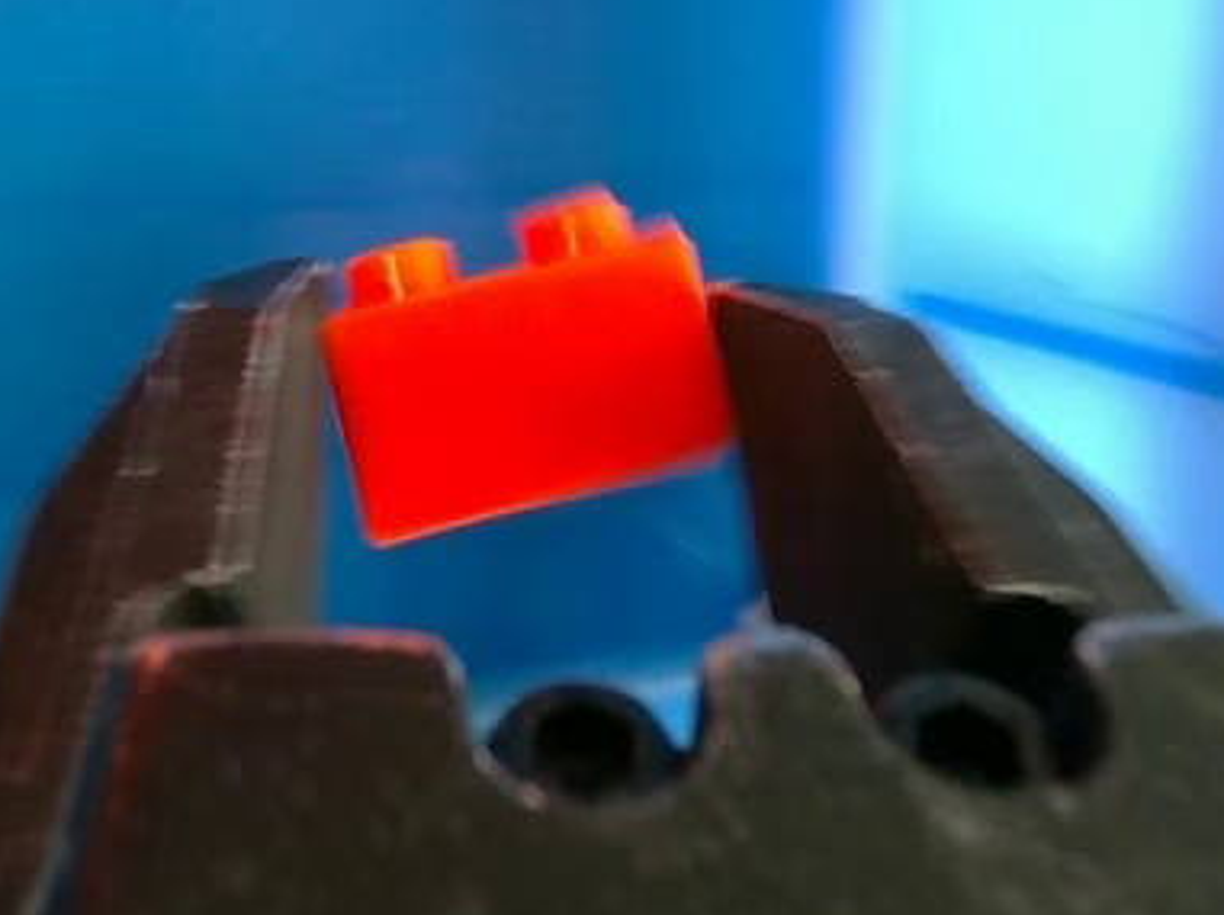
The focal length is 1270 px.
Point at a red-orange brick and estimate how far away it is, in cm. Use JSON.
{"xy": [528, 390], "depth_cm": 10.9}
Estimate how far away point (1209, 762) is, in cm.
5.6
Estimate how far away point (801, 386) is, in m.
0.093
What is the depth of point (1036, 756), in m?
0.061
